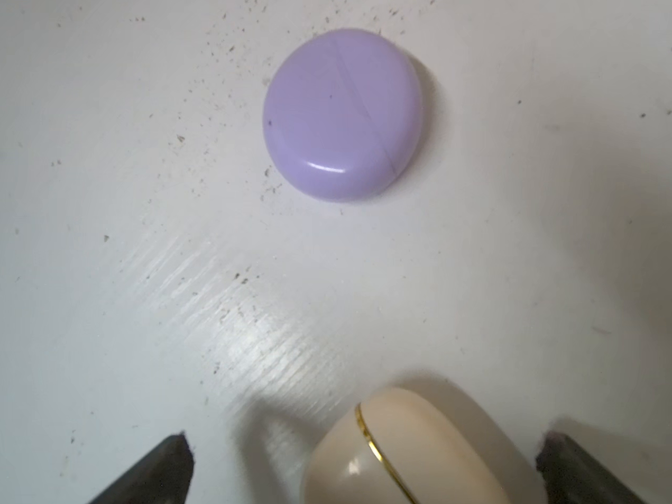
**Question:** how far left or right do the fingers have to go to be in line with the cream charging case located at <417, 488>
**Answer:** Right: 1.3 centimetres

